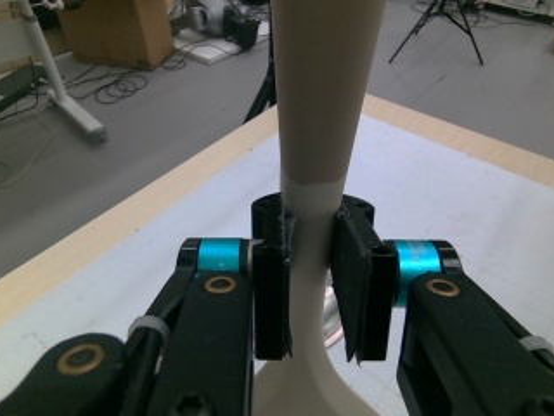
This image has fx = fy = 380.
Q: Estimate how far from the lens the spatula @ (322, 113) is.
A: 2.7 in.
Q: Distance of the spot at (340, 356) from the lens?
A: 13.2 in.
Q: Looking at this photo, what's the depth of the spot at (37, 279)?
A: 15.8 in.
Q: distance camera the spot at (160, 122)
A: 70.0 in.
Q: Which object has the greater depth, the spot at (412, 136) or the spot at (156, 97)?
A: The spot at (156, 97).
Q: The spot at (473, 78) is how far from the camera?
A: 86.7 in.
